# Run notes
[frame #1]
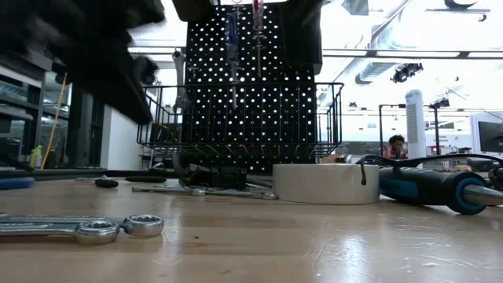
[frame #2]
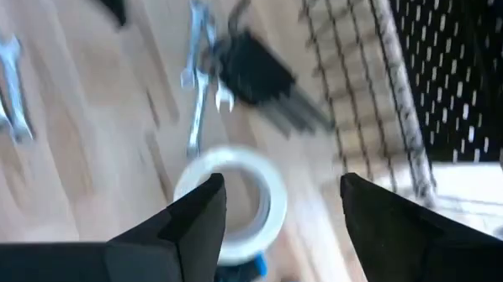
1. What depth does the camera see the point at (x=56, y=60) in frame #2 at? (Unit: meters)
0.287 metres.
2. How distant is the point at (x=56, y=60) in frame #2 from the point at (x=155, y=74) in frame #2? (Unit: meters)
Approximately 0.099 metres.
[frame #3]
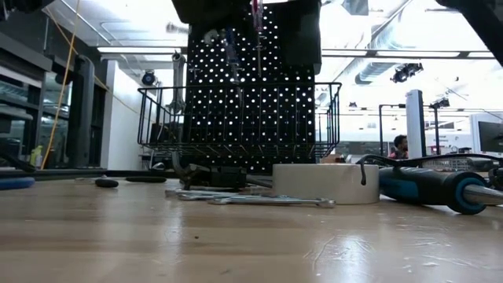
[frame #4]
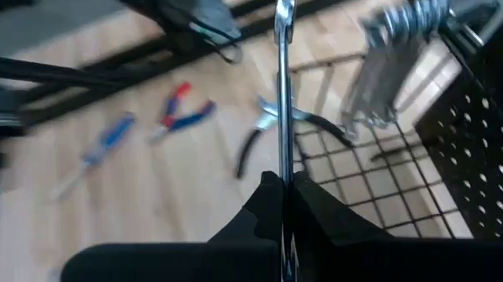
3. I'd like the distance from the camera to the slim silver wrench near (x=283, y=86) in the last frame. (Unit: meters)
It's roughly 0.109 metres from the lens.
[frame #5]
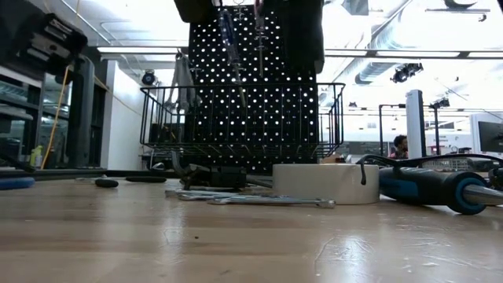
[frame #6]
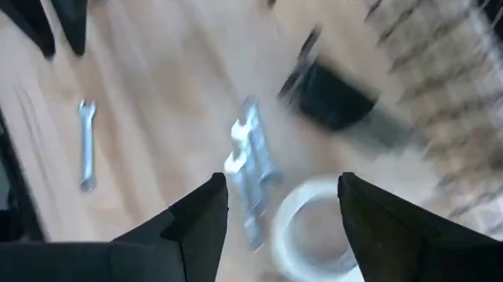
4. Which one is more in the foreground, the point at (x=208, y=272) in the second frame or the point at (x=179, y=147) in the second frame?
The point at (x=208, y=272) in the second frame is nearer.
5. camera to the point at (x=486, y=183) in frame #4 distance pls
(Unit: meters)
Around 0.241 metres.
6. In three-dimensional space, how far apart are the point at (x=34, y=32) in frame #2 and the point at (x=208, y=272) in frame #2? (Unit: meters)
Roughly 0.333 metres.
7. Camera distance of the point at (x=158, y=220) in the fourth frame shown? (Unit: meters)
The depth is 0.365 metres.
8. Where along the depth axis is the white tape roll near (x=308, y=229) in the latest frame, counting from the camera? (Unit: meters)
Its depth is about 0.313 metres.
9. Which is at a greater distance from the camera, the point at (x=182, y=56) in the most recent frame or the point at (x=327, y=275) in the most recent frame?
The point at (x=182, y=56) in the most recent frame, I'd say.
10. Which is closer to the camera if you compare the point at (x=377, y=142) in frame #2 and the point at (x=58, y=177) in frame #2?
The point at (x=58, y=177) in frame #2 is in front.
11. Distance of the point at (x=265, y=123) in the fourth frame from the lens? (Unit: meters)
It's roughly 0.391 metres from the lens.
